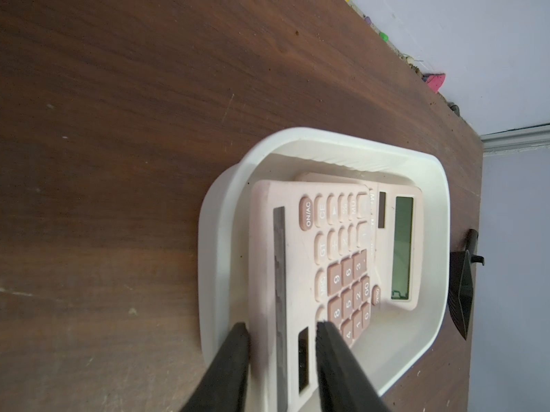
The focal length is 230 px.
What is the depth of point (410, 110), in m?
0.317
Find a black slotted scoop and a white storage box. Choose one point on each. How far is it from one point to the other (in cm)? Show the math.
Black slotted scoop: at (461, 285), depth ≈ 39.3 cm
White storage box: at (227, 224), depth ≈ 9.1 cm
Difference in the image plane ≈ 35.2 cm
Depth difference = 39.3 - 9.1 = 30.2 cm
Straight-line distance = sqrt(difference in the image plane^2 + depth difference^2) = sqrt(35.2^2 + 30.2^2) = 46.4 cm
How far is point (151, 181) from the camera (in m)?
0.132
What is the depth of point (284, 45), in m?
0.186
